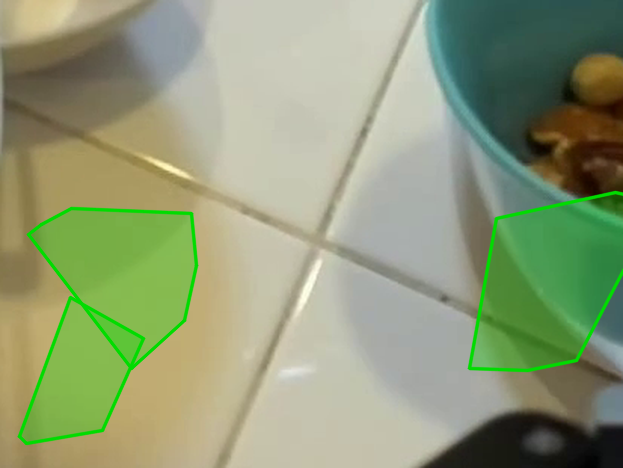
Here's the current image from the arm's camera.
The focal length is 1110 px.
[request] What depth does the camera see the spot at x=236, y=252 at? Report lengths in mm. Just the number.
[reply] 320
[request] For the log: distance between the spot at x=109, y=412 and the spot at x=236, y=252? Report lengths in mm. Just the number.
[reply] 56
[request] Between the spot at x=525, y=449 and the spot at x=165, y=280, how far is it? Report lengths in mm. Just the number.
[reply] 205
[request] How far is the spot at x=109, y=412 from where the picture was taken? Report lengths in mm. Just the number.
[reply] 293
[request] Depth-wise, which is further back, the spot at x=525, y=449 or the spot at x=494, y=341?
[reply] spot at x=494, y=341
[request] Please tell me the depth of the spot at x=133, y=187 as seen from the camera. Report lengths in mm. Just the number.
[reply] 320
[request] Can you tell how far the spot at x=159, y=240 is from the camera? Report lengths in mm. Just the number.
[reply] 315
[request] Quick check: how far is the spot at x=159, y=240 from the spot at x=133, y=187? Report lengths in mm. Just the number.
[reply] 17
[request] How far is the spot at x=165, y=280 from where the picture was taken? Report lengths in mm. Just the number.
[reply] 311
